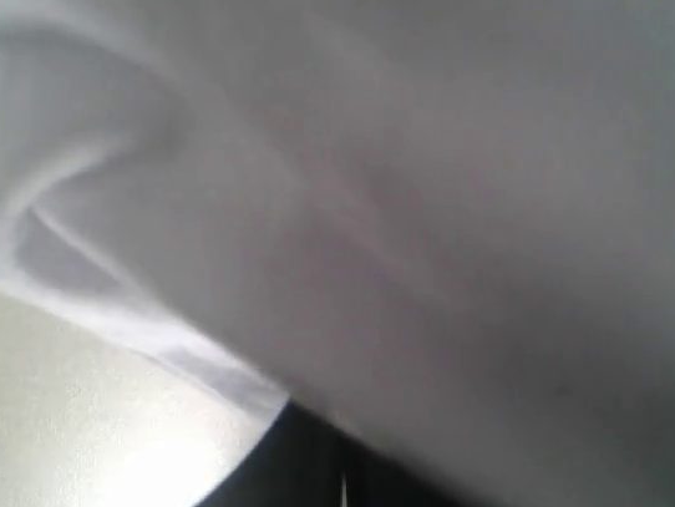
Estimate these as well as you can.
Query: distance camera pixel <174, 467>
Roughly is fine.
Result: Roughly 12 centimetres.
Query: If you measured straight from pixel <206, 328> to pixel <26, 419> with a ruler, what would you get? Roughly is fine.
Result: 3 centimetres or so.
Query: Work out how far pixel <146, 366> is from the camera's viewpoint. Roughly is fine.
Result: About 11 centimetres from the camera.
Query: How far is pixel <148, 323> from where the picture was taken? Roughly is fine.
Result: About 10 centimetres from the camera.
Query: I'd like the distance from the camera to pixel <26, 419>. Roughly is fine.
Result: It's 11 centimetres away.
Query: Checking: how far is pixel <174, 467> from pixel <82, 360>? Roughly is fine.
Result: Somewhere around 3 centimetres.
